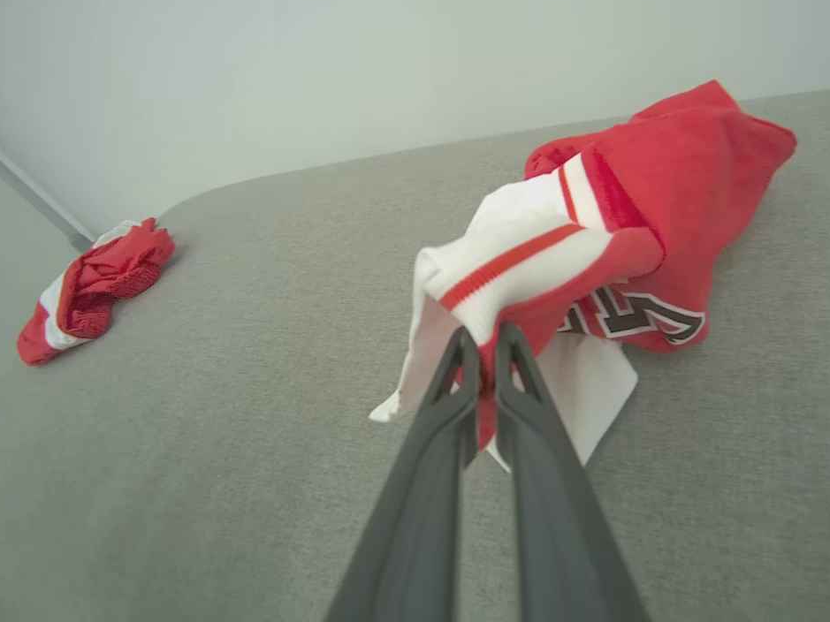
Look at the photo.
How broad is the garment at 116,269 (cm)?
About 5.6 cm.

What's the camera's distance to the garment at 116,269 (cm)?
It's roughly 40.6 cm from the lens.

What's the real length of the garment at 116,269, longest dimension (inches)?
About 6.8 in.

